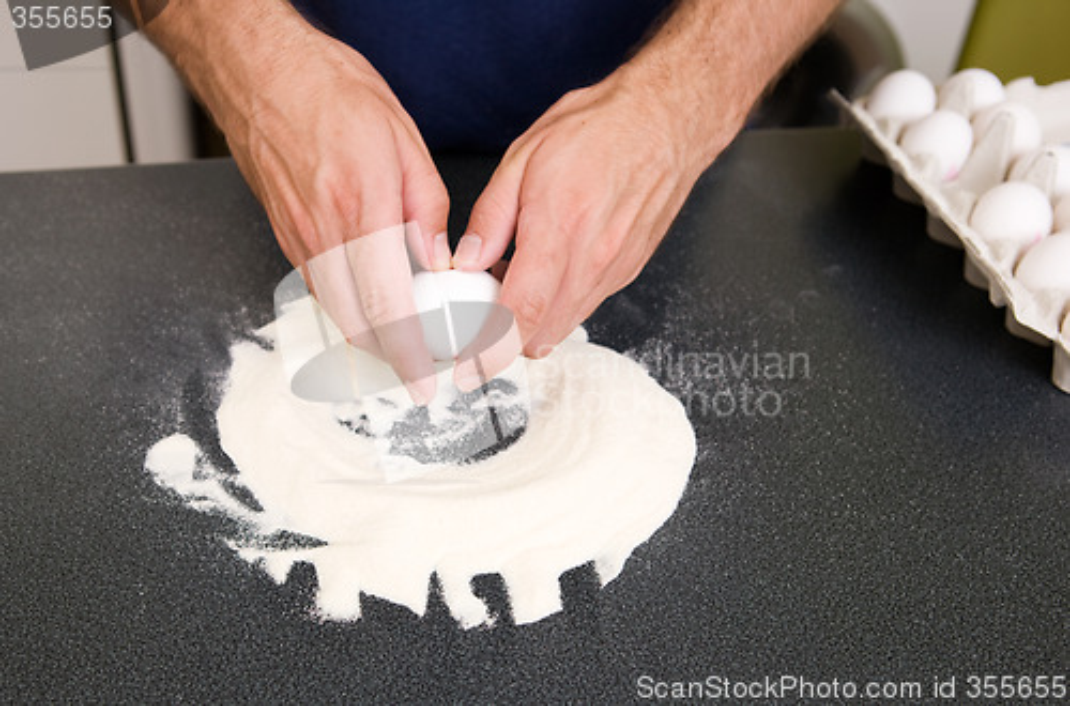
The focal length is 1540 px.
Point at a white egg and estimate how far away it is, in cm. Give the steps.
Location: (452, 309)
Edges: (431, 356), (471, 272)
Span in pixels = √((471 - 431)² + (356 - 272)²) = 93 px
Actual span ≈ 4.5 cm
Distance = focal length × actual span / span in pixels = 1540 × 4.5 / 93 = 74.5 cm
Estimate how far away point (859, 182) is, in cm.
102.6
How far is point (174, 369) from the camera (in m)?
0.818
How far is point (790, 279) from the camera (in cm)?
91.6
